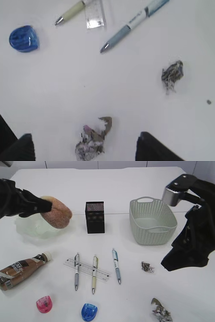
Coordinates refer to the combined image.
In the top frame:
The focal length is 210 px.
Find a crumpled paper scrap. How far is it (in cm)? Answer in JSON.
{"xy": [93, 142], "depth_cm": 29.7}
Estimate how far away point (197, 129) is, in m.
0.30
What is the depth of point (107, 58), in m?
0.32
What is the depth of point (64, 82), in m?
0.33
